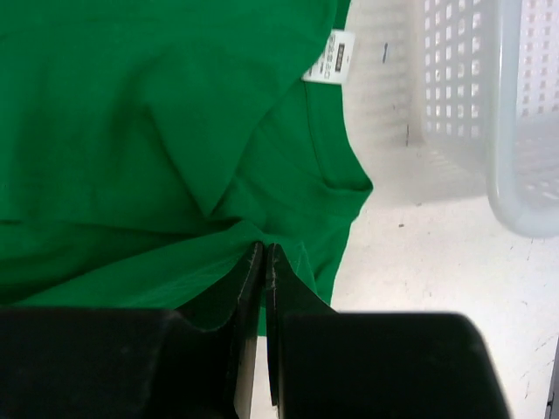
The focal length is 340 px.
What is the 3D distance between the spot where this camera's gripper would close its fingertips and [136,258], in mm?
98

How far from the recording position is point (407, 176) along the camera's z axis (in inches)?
10.25

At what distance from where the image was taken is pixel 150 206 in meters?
0.216

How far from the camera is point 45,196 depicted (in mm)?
200

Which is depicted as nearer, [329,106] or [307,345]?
[307,345]

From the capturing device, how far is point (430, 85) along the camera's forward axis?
0.220 meters

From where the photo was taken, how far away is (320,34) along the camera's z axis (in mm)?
208

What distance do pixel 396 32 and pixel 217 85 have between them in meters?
0.127

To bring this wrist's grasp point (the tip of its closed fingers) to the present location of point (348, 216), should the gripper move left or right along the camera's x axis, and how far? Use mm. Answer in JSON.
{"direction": "right", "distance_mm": 55}

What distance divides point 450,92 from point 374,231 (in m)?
0.111

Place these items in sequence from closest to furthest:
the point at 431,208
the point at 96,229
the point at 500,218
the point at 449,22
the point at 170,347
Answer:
the point at 170,347
the point at 500,218
the point at 449,22
the point at 96,229
the point at 431,208

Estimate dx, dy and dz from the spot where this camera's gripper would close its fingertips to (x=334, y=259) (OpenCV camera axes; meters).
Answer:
(0.047, 0.017, 0.106)

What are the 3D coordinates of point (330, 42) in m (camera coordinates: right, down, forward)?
(0.032, -0.109, 0.216)

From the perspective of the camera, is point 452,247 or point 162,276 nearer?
point 162,276

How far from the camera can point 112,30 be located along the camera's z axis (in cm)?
18.6

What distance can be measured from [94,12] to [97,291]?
0.510ft

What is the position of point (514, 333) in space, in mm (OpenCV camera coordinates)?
(234, 119, 337)

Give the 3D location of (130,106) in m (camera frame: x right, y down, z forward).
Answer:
(-0.088, -0.064, 0.200)

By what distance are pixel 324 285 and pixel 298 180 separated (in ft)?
0.271

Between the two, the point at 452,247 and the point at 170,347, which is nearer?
the point at 170,347

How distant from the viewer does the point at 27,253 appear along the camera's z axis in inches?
7.95

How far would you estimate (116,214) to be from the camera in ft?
0.693

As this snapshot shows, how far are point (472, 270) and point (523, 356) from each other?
13.5cm

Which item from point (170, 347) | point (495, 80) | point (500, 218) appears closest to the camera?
point (170, 347)

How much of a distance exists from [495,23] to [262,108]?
0.419 ft

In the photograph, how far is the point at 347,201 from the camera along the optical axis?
0.238m

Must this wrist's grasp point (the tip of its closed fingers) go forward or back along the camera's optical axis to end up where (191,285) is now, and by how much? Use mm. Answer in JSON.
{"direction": "forward", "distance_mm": 47}
